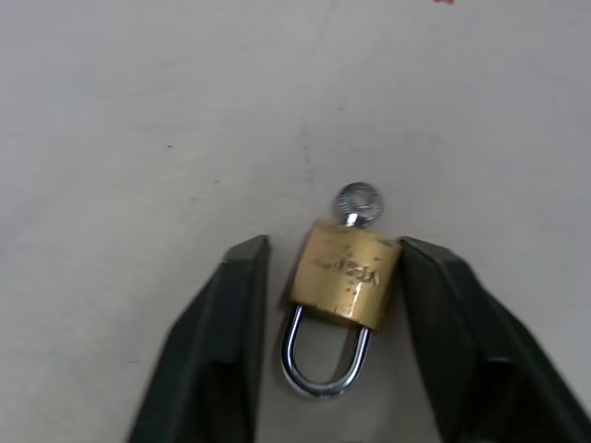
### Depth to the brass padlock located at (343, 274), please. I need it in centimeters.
Approximately 9.0 cm.

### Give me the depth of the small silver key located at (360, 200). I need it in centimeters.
About 10.7 cm.

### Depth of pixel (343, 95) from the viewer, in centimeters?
Depth: 12.0 cm.

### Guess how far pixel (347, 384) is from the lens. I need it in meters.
0.088 m from the camera.

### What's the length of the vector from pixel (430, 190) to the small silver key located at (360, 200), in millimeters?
~21 mm

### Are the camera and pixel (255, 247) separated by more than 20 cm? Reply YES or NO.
NO

